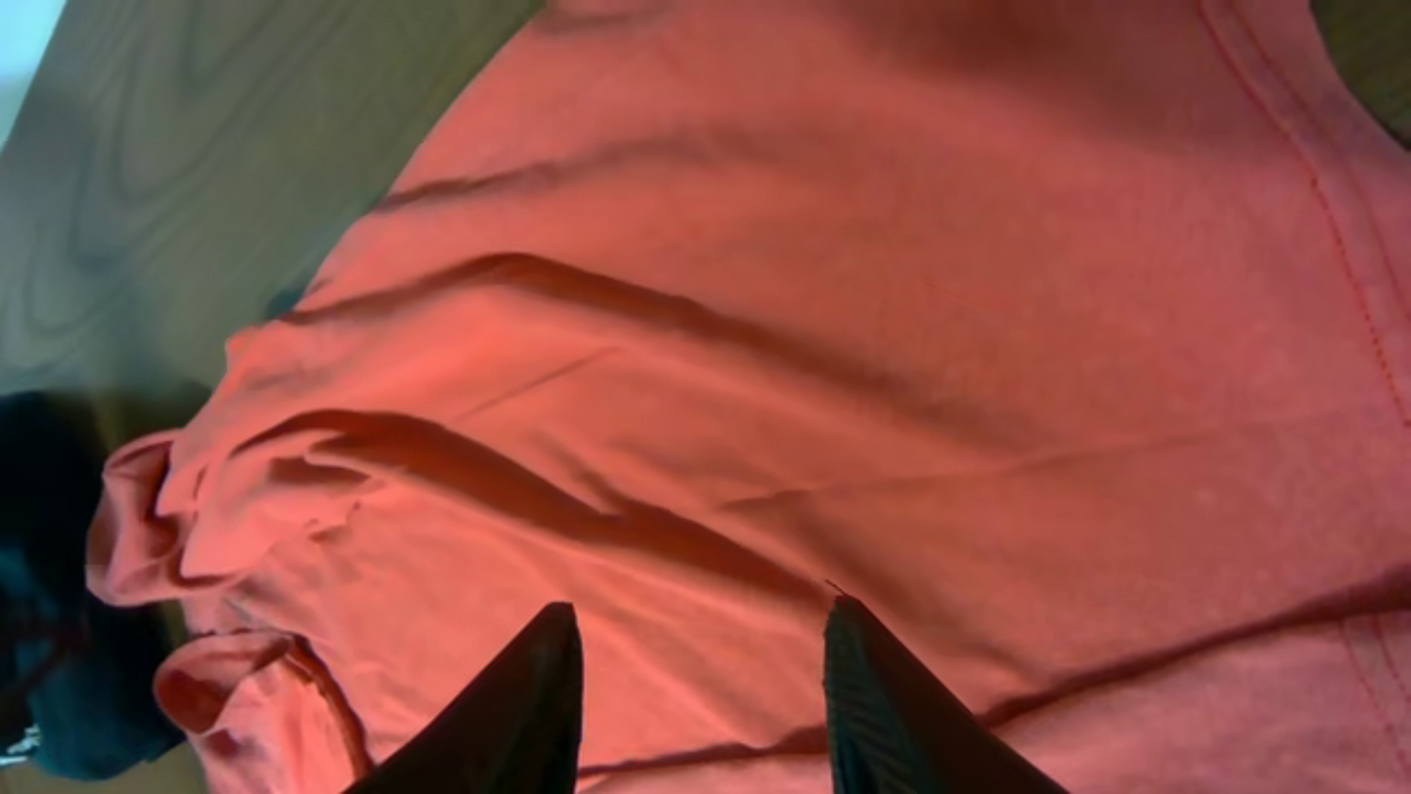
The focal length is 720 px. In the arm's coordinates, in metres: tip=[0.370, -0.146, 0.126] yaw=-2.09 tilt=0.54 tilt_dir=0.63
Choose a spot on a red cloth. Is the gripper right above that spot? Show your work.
Red cloth: pixel (874, 296)
Spot straight below the gripper: (925, 425)
Gap right in the picture ~ -0.018 m
Gap up in the picture ~ 0.037 m
Picture right, in the arm's axes = (cos(yaw), sin(yaw)) = (cos(-2.09), sin(-2.09)) = (-0.496, -0.868)
Picture up, in the arm's axes = (-sin(yaw), cos(yaw)) = (0.868, -0.496)
Move = gap right * picture right + gap up * picture up = -0.018 * (-0.496, -0.868) + 0.037 * (0.868, -0.496) = (0.041, -0.003) m
New position = tip + move = (0.370, -0.146) + (0.041, -0.003) = (0.411, -0.149) m
Length of the move = sqrt(0.041**2 + (-0.003)**2) = 0.041 m
Lined up (within 0.02 m)? 0.041 >= 0.02, so no
